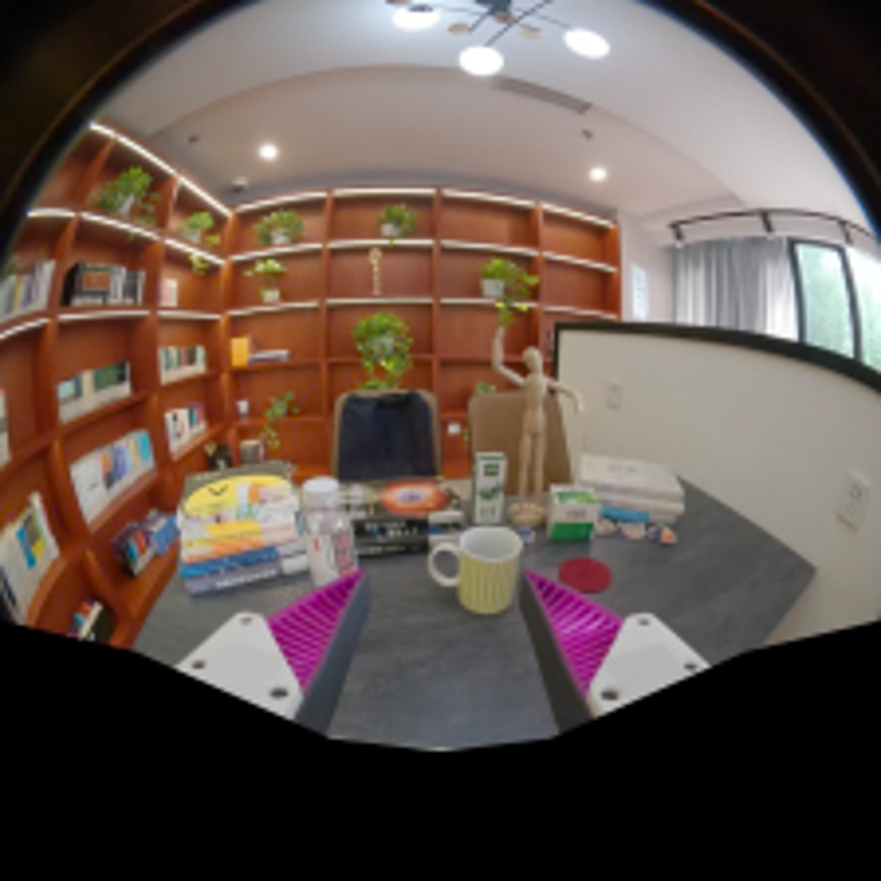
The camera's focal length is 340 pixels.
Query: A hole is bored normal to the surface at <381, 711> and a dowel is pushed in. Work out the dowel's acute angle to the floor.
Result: 90 deg
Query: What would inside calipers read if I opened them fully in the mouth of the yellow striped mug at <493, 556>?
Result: 0.071m
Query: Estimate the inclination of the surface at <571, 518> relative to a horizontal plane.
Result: 90 deg
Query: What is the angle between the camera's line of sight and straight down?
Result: 73 deg
